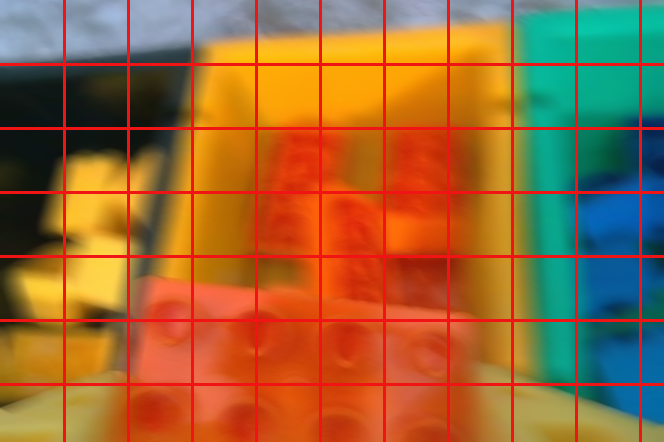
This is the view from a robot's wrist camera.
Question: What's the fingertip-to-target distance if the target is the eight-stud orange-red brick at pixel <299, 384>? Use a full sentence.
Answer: The eight-stud orange-red brick at pixel <299, 384> lies roughly 1.2 centimeters from the fingertips.

